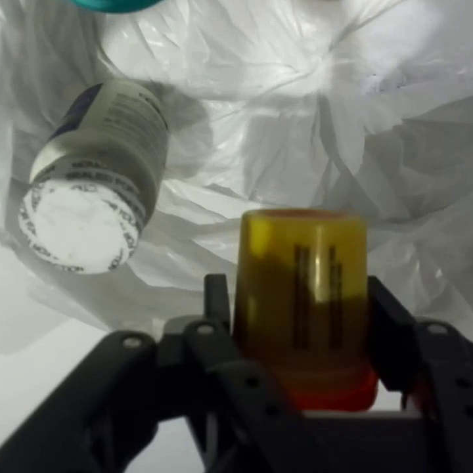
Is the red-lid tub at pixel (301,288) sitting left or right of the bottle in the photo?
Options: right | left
right
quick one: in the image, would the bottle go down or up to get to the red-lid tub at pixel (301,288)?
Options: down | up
down
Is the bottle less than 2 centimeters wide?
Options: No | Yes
No
